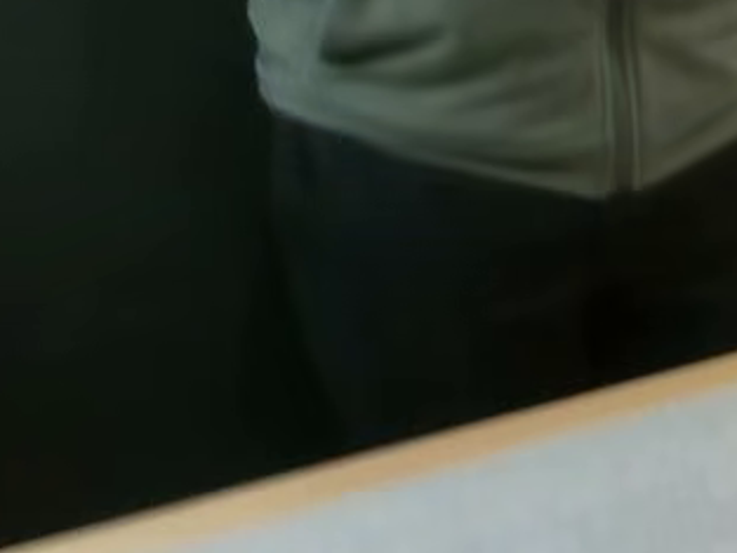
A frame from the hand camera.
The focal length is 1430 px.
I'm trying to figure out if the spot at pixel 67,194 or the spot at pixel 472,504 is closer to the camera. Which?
Measured from the camera, the closer of the spot at pixel 67,194 and the spot at pixel 472,504 is the spot at pixel 472,504.
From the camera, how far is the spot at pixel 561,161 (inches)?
The depth of the spot at pixel 561,161 is 31.0 in.
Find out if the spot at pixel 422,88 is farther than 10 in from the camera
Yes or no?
yes
